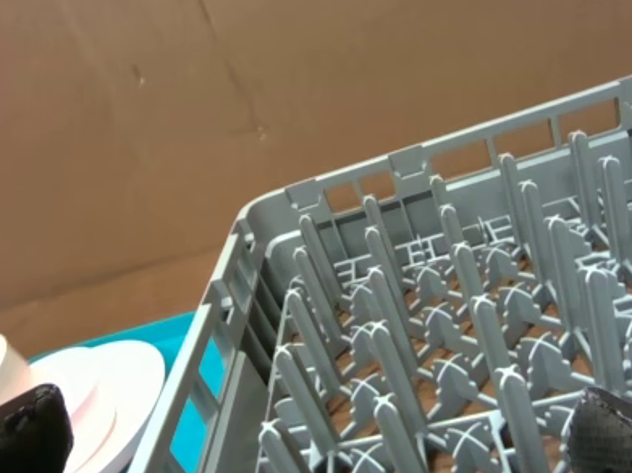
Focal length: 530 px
the surface at (231, 313) observed depth - 357 mm
depth to the surface at (210, 260) - 641 mm
additional distance the surface at (272, 100) beyond the surface at (492, 359) - 292 mm
the surface at (210, 260)–the surface at (560, 391) distance - 442 mm
depth at the surface at (560, 391) - 290 mm
the surface at (324, 42) / the surface at (492, 359) distance - 381 mm
the surface at (417, 128) camera depth - 571 mm
the surface at (324, 42) depth estimate - 539 mm
